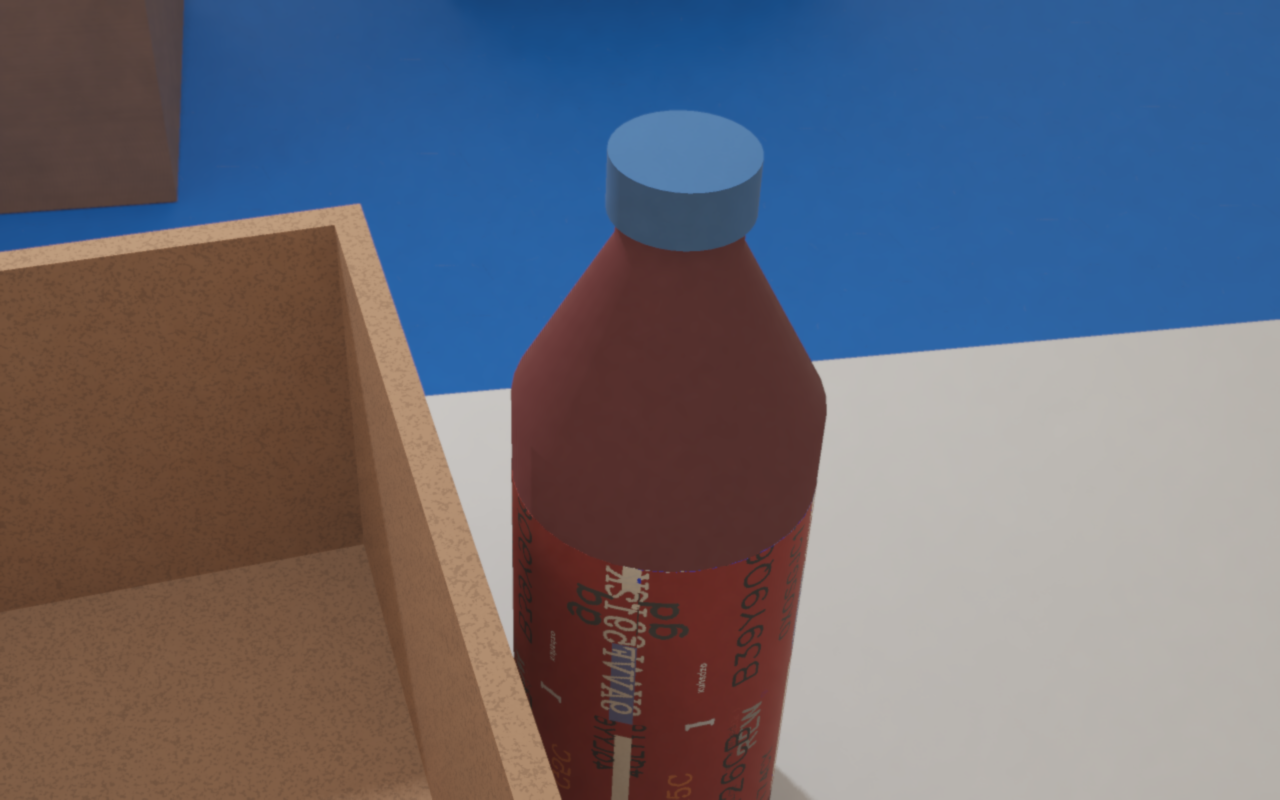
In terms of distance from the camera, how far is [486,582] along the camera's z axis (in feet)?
1.114

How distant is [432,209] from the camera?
5.888 ft

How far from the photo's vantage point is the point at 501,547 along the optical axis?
516 millimetres

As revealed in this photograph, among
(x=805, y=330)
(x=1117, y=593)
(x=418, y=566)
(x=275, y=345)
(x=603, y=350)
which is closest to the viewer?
(x=603, y=350)

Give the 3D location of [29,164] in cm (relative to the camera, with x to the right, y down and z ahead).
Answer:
(-62.8, -24.2, 172.0)

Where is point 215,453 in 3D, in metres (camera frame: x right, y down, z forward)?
(-0.119, 0.015, 0.471)

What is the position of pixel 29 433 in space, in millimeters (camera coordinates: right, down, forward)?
(-163, 9, 447)

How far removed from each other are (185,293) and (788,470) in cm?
18.0

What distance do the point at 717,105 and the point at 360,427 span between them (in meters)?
1.580

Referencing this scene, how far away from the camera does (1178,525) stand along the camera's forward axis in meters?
0.536

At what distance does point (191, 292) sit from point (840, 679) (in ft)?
0.690

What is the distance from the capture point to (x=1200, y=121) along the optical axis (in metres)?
2.007

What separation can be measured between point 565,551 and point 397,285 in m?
1.363

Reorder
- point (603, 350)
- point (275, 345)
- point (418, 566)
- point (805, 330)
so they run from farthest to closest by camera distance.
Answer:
point (805, 330) → point (275, 345) → point (418, 566) → point (603, 350)

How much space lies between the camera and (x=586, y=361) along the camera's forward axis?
1.095 ft

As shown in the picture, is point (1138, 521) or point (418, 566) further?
point (1138, 521)

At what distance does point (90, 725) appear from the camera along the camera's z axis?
45.3cm

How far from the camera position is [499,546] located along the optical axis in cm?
51.6

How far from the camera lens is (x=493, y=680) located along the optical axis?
1.050 ft

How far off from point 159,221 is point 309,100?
0.937 feet

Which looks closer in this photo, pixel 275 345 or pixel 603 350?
pixel 603 350

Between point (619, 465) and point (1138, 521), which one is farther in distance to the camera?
point (1138, 521)

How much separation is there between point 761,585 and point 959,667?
149 millimetres
